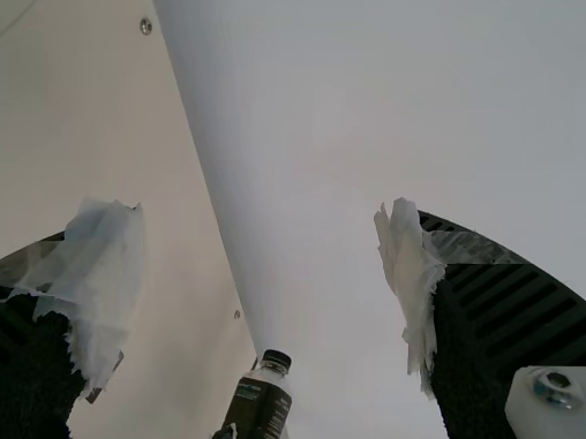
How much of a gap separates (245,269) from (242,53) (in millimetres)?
343

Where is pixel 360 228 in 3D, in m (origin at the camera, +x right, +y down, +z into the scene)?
(0.082, 0.011, 0.552)

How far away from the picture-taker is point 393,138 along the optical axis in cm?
45.4

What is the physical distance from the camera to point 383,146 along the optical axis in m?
0.465

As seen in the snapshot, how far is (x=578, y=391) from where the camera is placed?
0.065 metres

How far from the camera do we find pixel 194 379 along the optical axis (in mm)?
601

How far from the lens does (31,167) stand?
0.308m

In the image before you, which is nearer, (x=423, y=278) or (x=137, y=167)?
(x=423, y=278)

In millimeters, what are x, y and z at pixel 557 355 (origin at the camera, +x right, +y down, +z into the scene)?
(45, 23, 76)

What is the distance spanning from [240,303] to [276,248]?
0.551 feet

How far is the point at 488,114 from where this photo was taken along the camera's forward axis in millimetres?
402

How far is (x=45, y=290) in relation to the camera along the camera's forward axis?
0.089m

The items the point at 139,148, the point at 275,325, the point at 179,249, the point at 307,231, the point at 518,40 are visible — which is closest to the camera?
the point at 518,40

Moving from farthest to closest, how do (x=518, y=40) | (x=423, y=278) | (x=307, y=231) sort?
(x=307, y=231)
(x=518, y=40)
(x=423, y=278)

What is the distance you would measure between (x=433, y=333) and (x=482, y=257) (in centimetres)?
2.0

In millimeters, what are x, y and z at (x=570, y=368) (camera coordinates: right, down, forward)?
(43, 23, 69)

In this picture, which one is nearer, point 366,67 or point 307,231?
point 366,67

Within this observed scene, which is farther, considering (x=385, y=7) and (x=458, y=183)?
(x=458, y=183)

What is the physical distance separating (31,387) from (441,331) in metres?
0.078

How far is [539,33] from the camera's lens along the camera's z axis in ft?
1.135

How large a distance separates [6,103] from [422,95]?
0.332 meters

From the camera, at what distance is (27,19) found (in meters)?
0.282

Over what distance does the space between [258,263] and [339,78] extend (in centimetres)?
32.5
